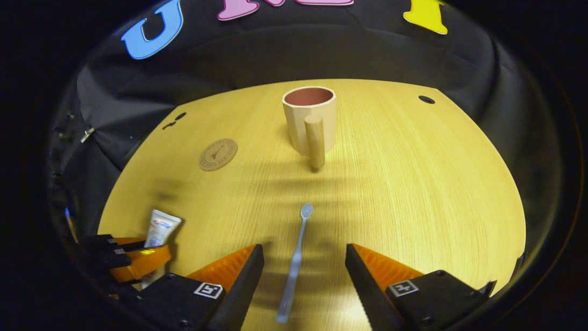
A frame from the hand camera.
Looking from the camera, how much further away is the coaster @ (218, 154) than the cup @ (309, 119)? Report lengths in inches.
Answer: 5.3 in
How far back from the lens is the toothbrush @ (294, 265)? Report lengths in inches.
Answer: 6.6 in
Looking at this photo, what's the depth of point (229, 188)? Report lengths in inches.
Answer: 10.4 in
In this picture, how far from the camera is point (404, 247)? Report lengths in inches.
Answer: 6.0 in
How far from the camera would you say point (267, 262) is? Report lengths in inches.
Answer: 6.9 in
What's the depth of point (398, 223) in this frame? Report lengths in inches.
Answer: 6.9 in
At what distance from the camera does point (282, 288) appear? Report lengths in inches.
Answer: 5.8 in
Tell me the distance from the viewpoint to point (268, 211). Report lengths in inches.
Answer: 8.8 in
